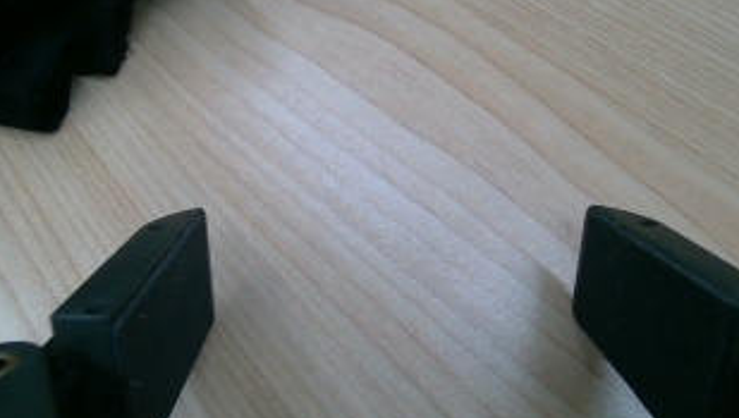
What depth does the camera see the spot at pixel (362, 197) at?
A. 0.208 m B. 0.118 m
B. 0.118 m
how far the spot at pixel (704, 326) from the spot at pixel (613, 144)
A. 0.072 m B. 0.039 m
A. 0.072 m
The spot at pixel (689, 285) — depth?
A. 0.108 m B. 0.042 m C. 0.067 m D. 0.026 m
C. 0.067 m
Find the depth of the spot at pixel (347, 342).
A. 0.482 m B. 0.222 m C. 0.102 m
C. 0.102 m
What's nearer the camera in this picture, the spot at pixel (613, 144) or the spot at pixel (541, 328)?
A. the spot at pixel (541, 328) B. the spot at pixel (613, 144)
A. the spot at pixel (541, 328)
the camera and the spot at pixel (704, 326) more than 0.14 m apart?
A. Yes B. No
B. No
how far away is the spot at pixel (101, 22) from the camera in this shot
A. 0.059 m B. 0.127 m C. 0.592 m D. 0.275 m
B. 0.127 m
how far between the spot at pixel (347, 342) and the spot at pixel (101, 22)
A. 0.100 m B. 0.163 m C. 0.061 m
A. 0.100 m
